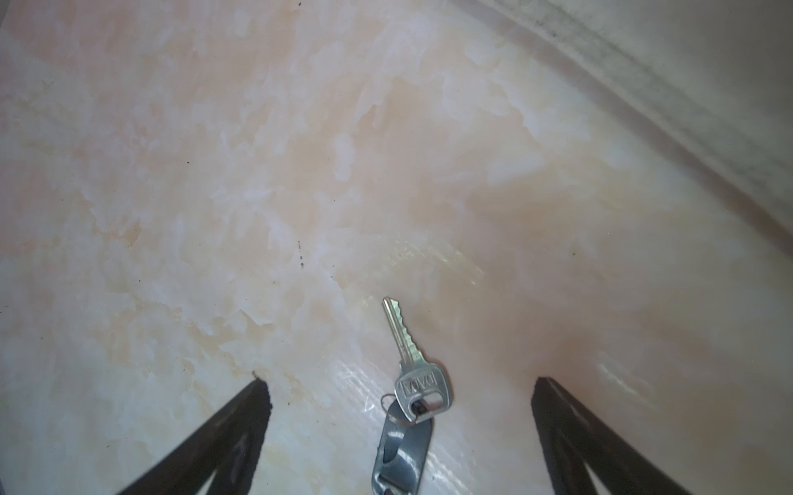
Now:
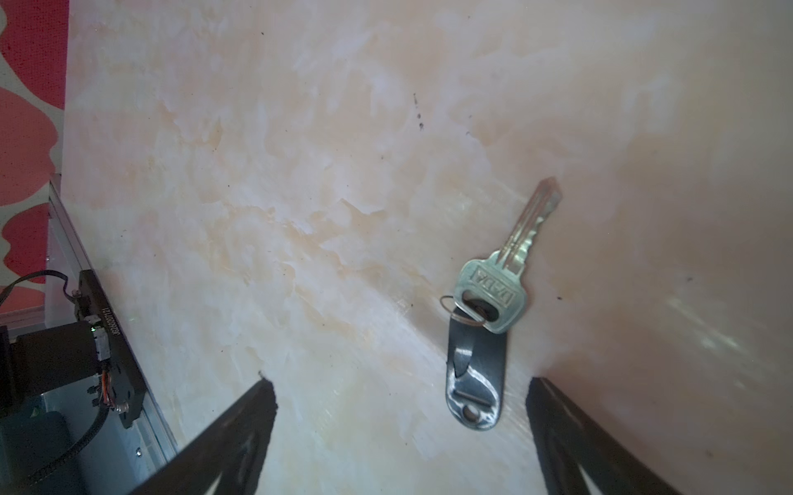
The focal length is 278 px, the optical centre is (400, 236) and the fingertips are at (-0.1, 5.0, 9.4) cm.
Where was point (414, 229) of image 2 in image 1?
[293, 341]
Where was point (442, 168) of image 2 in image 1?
[314, 298]
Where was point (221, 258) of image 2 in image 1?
[122, 348]
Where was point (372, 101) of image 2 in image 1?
[269, 238]
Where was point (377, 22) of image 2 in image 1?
[276, 184]
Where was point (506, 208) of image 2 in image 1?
[353, 334]
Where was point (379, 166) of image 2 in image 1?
[271, 288]
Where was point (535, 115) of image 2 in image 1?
[369, 274]
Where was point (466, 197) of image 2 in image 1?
[329, 322]
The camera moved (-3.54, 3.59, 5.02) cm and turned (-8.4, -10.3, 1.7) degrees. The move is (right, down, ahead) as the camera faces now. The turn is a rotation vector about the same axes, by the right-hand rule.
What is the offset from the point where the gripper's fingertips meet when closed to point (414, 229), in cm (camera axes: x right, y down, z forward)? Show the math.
In image 1: (293, 341)
Lens distortion: small, but non-square pixels can throw off triangulation
Depth by eye ≈ 12.1 cm
Right of the camera = (x - centre x) · depth / focal length = (414 - 400) · 12.1 / 278 = 0.6 cm
Down from the camera = (y - centre y) · depth / focal length = (229 - 236) · 12.1 / 278 = -0.3 cm
Offset = (right, down, depth) - fingertips = (0.6, -0.3, 12.1) - (-0.1, 5.0, 9.4) = (0.7, -5.3, 2.7) cm
Is that point where the fingertips would close? no
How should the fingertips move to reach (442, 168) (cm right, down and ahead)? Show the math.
In image 1: (314, 298)
Lens distortion: small, but non-square pixels can throw off triangulation
Depth by eye ≈ 11.3 cm
Right of the camera ≈ 1.7 cm
Down from the camera ≈ -2.6 cm
Offset = (right, down, depth) - fingertips = (1.7, -2.6, 11.3) - (-0.1, 5.0, 9.4) = (1.8, -7.6, 1.9) cm
Is that point where the fingertips would close? no
